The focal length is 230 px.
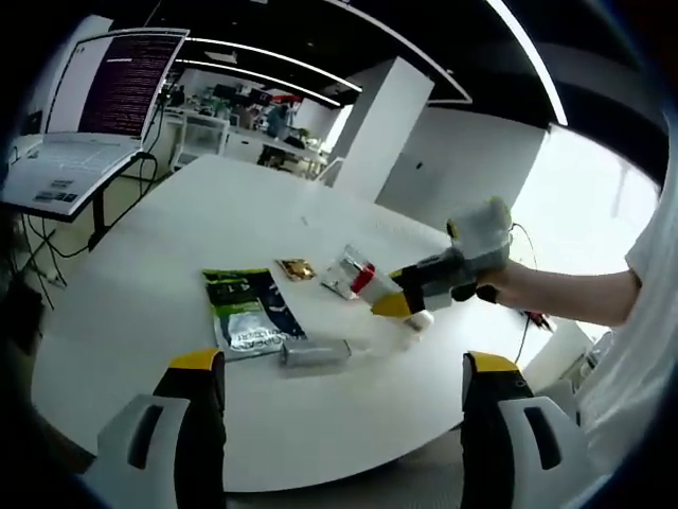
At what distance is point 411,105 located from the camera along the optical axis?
2549mm

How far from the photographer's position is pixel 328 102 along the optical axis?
5.345 metres

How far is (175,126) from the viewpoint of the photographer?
1.454 meters

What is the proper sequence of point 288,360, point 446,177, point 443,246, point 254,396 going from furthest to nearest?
point 446,177, point 443,246, point 288,360, point 254,396

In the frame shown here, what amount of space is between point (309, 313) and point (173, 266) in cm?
23.2

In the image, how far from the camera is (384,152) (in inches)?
113.22

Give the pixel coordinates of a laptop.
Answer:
(65, 170)

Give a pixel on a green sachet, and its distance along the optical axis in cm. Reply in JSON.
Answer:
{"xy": [248, 309], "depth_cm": 28.2}

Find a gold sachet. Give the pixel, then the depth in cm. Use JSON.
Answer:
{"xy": [297, 269], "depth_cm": 41.9}

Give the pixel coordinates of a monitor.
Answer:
[126, 80]

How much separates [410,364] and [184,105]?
6.334m

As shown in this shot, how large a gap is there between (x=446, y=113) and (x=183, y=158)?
12.376 ft

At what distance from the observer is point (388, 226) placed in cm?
102.1

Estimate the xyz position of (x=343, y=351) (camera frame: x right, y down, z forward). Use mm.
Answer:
(0, 122, 264)

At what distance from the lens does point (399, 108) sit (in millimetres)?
2540

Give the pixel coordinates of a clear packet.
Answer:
(314,352)

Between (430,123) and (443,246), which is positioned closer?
(443,246)

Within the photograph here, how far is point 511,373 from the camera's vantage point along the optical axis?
0.072 metres

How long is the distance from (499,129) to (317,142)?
4401 mm

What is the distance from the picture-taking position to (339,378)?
0.834 feet

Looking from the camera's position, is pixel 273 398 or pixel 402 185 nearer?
pixel 273 398

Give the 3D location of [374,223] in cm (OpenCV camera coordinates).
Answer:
(13.3, -13.6, 96.9)
